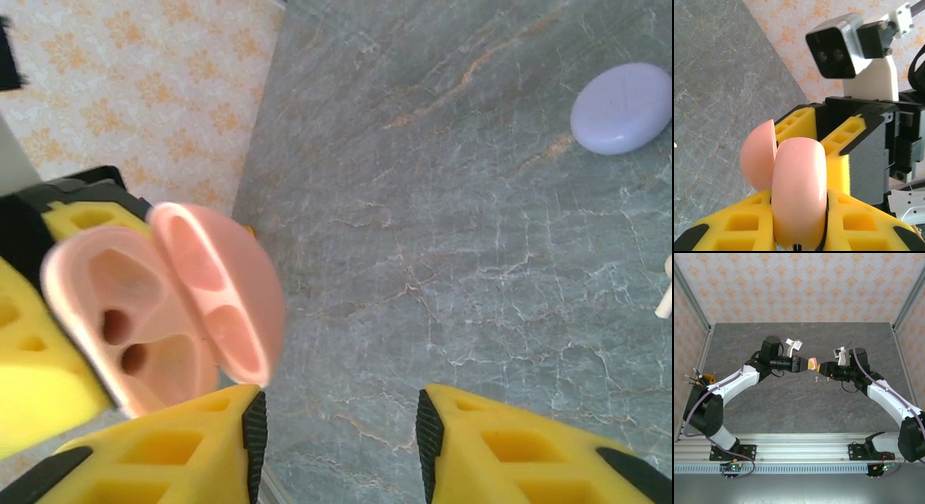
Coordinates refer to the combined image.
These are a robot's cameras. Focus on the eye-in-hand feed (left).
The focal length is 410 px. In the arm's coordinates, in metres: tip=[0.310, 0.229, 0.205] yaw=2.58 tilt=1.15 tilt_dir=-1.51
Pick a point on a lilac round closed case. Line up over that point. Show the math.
Lilac round closed case: at (622, 107)
Spot straight below the gripper: (648, 408)
Error right in the picture ≈ 0.033 m, after correcting for the viewing angle (in raw pixels, the point is left of the landing spot)
Error up in the picture ≈ 0.149 m
Picture right, in the arm's axes = (cos(yaw), sin(yaw)) = (cos(2.58), sin(2.58)) = (-0.846, 0.533)
Picture up, in the arm's axes = (-sin(yaw), cos(yaw)) = (-0.533, -0.846)
Move = error right * picture right + error up * picture up = 0.033 * (-0.846, 0.533) + 0.149 * (-0.533, -0.846) = (-0.107, -0.108) m
New position = tip + move = (0.310, 0.229) + (-0.107, -0.108) = (0.203, 0.121) m
Length of the move = sqrt((-0.107)^2 + (-0.108)^2) = 0.152 m
Lined up before the move (within 0.02 m)? 0.152 >= 0.02, so no
